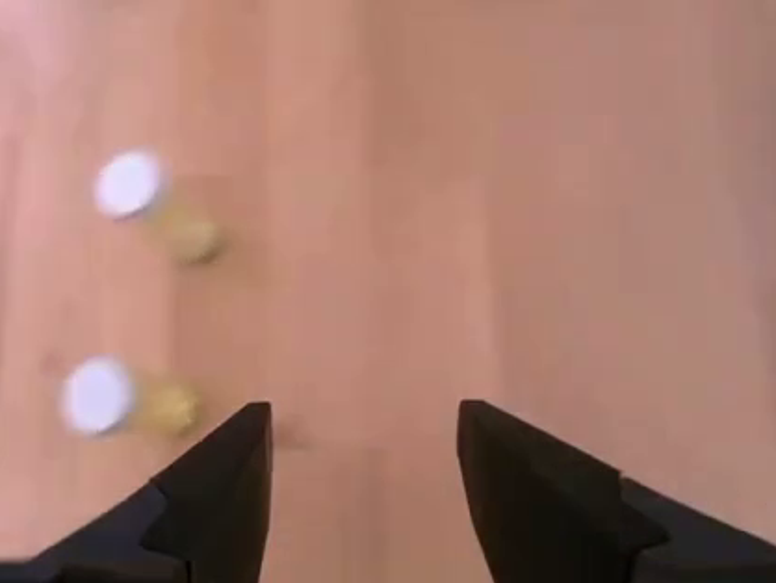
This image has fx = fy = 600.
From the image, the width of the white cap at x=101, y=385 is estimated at 0.027 meters.
